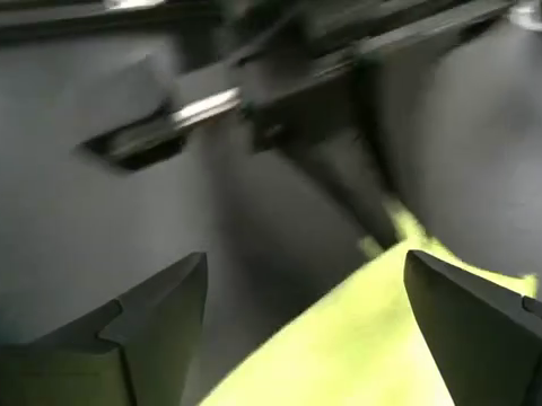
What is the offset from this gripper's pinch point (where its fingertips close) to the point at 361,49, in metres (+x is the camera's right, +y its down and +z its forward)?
(0.020, -0.073, 0.017)

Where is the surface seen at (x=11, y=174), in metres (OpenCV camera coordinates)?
(-0.182, -0.020, 0.256)

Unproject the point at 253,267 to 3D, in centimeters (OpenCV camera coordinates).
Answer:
(-1.0, 3.9, 21.7)

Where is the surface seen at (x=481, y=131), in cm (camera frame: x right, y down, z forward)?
(17.1, -5.8, 29.4)

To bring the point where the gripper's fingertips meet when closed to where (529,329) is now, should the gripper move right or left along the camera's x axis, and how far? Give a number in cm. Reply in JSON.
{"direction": "right", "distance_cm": 3.3}

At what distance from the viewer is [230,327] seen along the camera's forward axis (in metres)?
0.20

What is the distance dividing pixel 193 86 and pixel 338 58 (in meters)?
0.06

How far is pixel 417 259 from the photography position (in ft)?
0.33

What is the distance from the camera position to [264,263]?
0.22m

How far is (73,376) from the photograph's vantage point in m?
0.05

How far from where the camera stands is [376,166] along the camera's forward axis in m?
0.14

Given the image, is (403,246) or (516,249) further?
(516,249)

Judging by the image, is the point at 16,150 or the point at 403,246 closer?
the point at 403,246

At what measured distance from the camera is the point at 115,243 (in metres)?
0.23

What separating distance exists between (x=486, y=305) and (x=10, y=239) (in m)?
0.25

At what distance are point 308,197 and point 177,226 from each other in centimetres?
8.9

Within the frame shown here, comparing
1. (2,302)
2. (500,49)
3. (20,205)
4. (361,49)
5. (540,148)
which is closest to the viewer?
(361,49)

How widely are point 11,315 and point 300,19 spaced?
208 millimetres

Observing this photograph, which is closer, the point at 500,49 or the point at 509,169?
the point at 509,169

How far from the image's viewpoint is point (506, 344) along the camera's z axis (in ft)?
0.22

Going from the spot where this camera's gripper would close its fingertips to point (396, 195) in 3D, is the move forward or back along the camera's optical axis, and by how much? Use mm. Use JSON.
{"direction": "forward", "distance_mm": 30}

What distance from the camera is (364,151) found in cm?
13.7

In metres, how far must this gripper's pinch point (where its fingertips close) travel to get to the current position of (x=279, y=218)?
0.13

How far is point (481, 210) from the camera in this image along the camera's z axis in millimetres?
246

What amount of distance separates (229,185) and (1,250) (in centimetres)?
14.4

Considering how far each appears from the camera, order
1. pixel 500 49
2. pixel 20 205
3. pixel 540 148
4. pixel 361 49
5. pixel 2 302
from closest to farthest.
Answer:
pixel 361 49 → pixel 2 302 → pixel 20 205 → pixel 540 148 → pixel 500 49

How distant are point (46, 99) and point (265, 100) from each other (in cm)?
26.4
